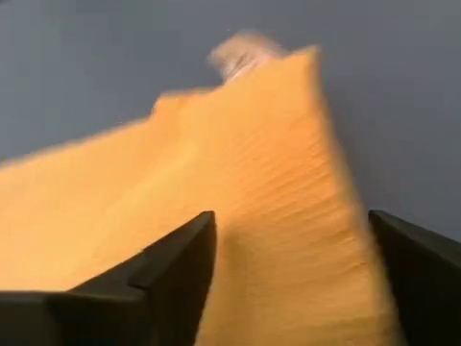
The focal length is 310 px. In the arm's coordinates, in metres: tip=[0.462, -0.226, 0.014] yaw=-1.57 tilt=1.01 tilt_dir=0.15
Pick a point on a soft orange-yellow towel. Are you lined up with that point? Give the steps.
Soft orange-yellow towel: at (231, 153)
Where the gripper would land if it went straight down: (295, 241)
Gap right in the picture: about -0.027 m
Gap up in the picture: about 0.047 m
Picture right, in the arm's axes = (cos(yaw), sin(yaw)) = (cos(-1.57), sin(-1.57)) = (0.001, -1.000)
Picture up, in the arm's axes = (-sin(yaw), cos(yaw)) = (1.000, 0.001)
Move = gap right * picture right + gap up * picture up = -0.027 * (0.001, -1.000) + 0.047 * (1.000, 0.001) = (0.047, 0.027) m
New position = tip + move = (0.462, -0.226) + (0.047, 0.027) = (0.509, -0.199) m
Distance to move = sqrt(0.047^2 + 0.027^2) = 0.054 m
Lined up (within 0.02 m)? 0.054 >= 0.02, so no
